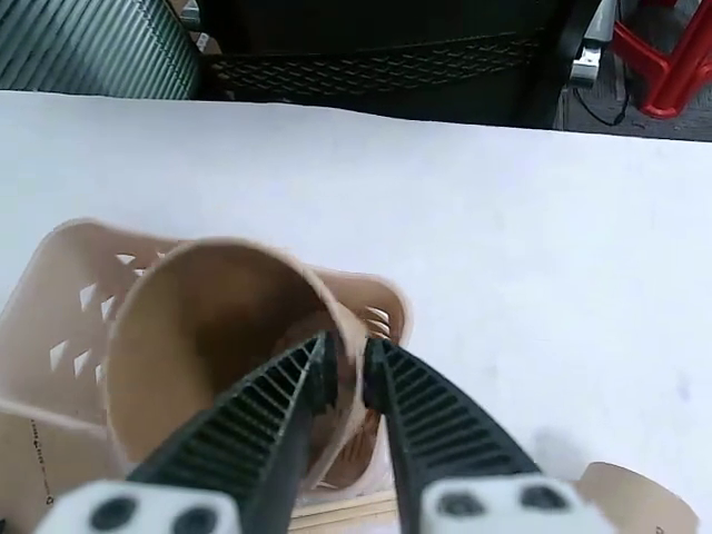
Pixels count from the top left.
What's the as-the-crow-flies distance from pixel [521, 157] to pixel [415, 260]? Use millimeters. Just the number. 117
How far back from the lens is pixel [521, 157]? Use millimeters. Just the number. 379
Hey, which is nearer the camera, pixel [249, 388] or pixel [224, 228]? pixel [249, 388]
